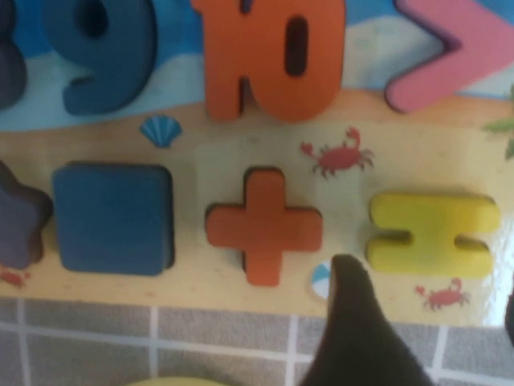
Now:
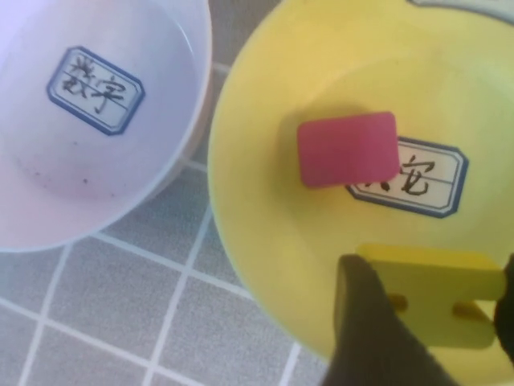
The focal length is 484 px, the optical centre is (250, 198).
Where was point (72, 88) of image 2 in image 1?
out of view
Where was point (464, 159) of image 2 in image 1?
out of view
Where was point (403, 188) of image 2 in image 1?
out of view
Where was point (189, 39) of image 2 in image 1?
out of view
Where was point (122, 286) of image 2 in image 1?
out of view
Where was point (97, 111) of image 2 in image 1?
out of view
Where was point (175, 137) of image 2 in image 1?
out of view
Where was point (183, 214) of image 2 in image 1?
out of view
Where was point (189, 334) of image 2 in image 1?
out of view
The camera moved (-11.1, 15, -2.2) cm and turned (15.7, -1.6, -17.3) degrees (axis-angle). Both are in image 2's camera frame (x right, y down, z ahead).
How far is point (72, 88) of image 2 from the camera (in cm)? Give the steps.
Same point in image 1: out of view, so can't triangulate
Depth: about 19.8 cm
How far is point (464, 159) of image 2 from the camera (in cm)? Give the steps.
Same point in image 1: out of view, so can't triangulate
Depth: about 17.0 cm
